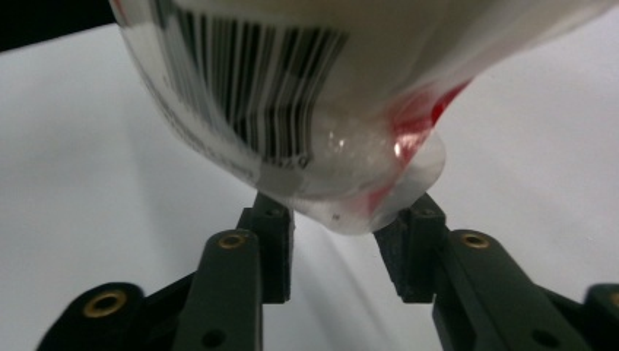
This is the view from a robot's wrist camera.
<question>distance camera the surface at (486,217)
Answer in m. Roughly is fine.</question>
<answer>About 0.14 metres.</answer>
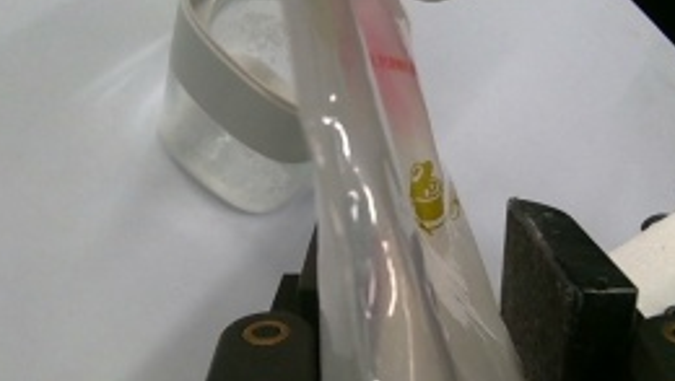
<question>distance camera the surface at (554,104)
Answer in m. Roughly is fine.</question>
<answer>About 0.37 metres.</answer>
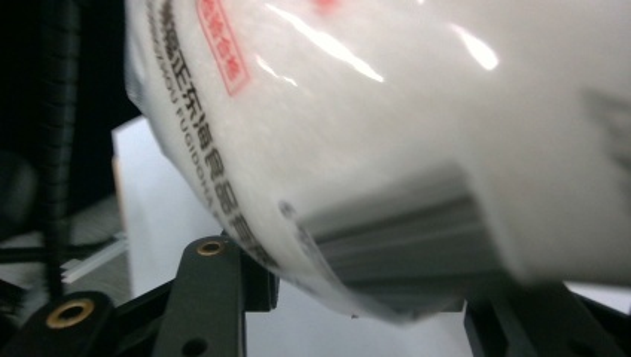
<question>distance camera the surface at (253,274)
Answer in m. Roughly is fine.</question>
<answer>About 0.08 metres.</answer>
